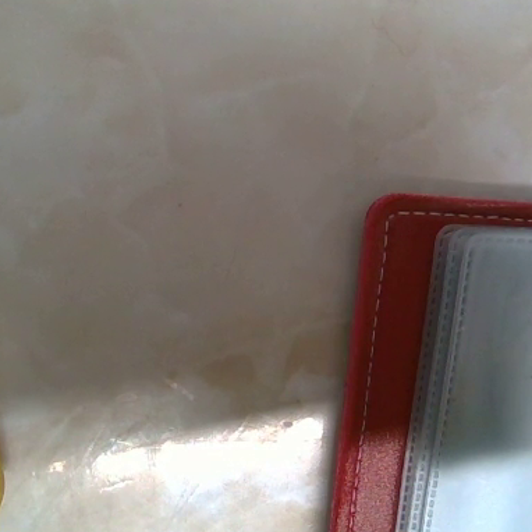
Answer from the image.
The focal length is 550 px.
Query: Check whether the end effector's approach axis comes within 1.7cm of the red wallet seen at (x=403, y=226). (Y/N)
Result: N
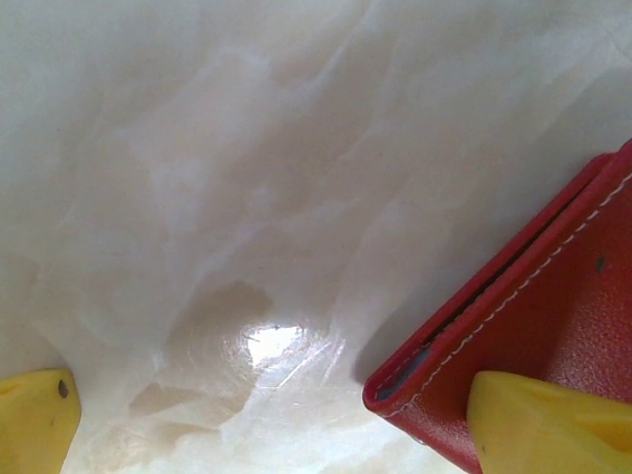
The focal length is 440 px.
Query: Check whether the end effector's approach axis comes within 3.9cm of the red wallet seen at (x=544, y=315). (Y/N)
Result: N
